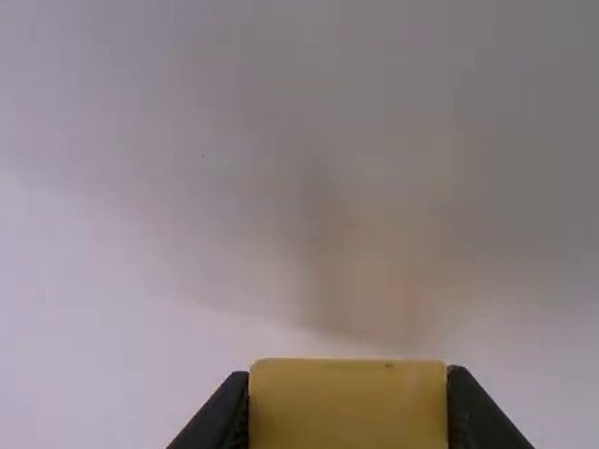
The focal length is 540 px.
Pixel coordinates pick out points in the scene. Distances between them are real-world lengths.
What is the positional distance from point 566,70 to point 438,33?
0.81 inches

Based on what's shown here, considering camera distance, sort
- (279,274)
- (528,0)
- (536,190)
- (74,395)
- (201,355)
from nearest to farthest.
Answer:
(528,0)
(536,190)
(279,274)
(201,355)
(74,395)

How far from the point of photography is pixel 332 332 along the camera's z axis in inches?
5.64

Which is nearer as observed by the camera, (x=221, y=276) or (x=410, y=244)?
(x=410, y=244)

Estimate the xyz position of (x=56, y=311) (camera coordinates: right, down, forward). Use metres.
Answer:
(-0.078, 0.028, 0.179)

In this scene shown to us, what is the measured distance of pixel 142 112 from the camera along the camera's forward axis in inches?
4.31

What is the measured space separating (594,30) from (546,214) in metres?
0.036

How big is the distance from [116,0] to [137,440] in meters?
0.200

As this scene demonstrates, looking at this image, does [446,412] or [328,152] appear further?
[328,152]

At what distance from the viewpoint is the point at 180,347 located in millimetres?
172

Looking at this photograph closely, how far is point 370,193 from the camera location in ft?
0.349

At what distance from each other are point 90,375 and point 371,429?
0.154 meters

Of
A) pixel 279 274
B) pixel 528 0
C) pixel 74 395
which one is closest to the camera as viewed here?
pixel 528 0

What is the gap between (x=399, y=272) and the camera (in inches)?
4.72

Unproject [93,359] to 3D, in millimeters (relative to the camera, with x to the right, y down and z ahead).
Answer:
(-72, 47, 195)

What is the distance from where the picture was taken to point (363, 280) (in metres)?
0.126

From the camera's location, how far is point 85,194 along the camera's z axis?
13.3 cm

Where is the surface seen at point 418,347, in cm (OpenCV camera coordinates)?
(3.1, 3.2, 13.8)

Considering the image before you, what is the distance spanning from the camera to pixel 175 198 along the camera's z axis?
125 millimetres

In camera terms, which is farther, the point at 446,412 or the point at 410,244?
the point at 410,244

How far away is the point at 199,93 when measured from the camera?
102mm

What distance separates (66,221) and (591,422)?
14.9 cm

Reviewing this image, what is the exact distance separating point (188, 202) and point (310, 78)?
0.152 feet
